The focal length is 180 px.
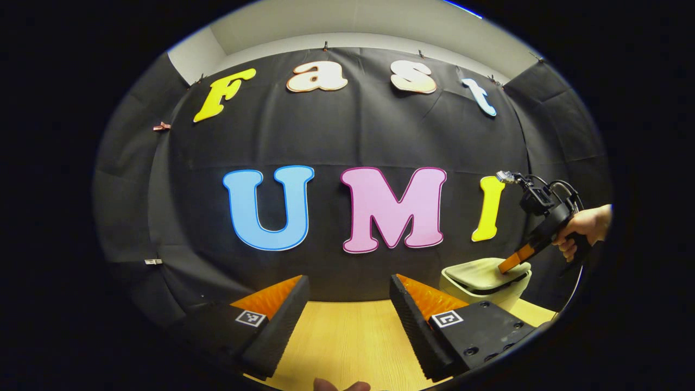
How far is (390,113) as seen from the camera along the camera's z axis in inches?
20.28

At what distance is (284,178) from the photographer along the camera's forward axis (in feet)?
1.67

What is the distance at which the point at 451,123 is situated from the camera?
0.52 meters

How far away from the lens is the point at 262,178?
1.651 feet

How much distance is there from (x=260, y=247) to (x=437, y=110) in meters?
0.86

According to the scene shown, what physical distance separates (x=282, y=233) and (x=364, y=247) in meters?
0.27

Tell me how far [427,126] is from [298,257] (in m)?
0.69

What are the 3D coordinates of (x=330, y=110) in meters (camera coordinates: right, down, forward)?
(-0.059, -0.341, 0.508)

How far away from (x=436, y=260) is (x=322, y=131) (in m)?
0.65

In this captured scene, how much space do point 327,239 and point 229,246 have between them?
0.37m

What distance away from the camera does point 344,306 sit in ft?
2.00

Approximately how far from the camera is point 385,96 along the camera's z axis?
51.2 cm

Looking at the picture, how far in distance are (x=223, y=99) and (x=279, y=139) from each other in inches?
16.59

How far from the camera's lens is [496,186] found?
21.21 inches

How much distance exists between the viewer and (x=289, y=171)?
1.664 feet

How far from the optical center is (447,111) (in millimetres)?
520

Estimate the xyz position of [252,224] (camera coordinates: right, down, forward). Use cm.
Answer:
(-31.7, 8.8, 51.0)

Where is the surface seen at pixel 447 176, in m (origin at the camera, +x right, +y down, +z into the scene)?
(0.350, -0.097, 0.536)
